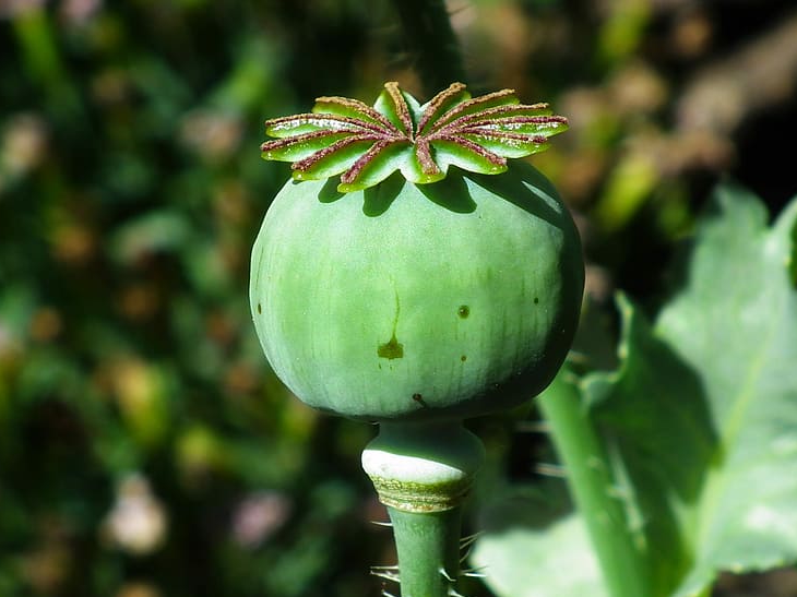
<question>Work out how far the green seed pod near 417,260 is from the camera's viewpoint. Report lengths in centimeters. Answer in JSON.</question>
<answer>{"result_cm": 22.0}</answer>
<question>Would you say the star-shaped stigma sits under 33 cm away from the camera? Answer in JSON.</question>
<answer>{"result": true}</answer>
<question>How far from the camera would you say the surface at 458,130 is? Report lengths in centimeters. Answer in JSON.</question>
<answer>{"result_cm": 22.7}</answer>
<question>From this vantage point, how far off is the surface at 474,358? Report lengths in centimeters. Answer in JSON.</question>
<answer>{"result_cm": 22.4}</answer>
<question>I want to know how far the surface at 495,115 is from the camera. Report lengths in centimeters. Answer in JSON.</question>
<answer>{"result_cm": 22.9}</answer>
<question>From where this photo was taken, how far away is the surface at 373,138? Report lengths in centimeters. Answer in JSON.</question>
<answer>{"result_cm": 22.6}</answer>
